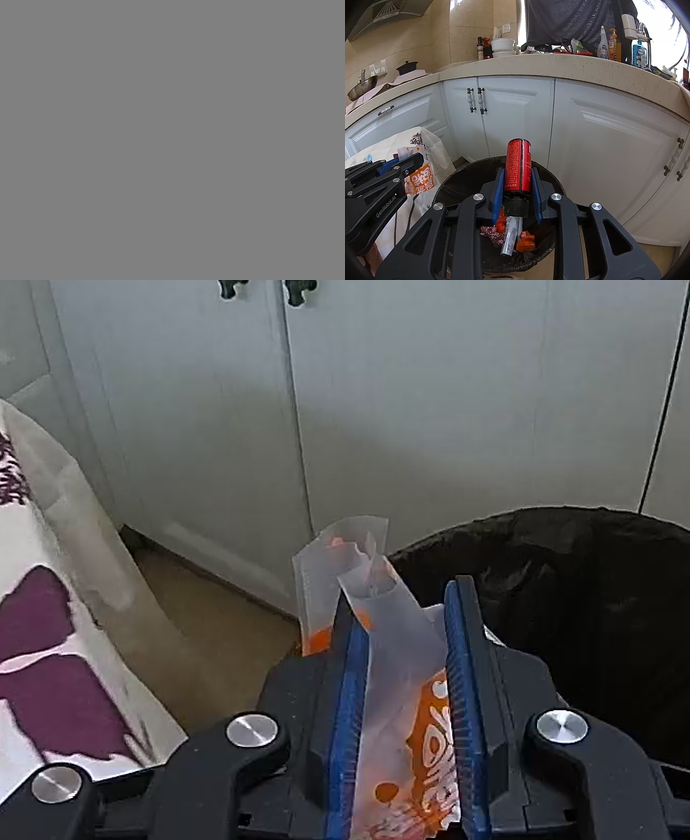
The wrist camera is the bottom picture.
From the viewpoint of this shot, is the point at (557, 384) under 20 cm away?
no
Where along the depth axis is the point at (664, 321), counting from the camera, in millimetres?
It's about 369 mm away.
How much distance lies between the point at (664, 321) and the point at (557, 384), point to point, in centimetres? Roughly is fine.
The distance is about 10 cm.
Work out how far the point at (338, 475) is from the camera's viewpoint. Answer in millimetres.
Looks like 649 mm.
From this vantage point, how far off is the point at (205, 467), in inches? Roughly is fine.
About 31 in from the camera.
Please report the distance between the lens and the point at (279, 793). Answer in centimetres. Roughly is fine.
8 cm or so.
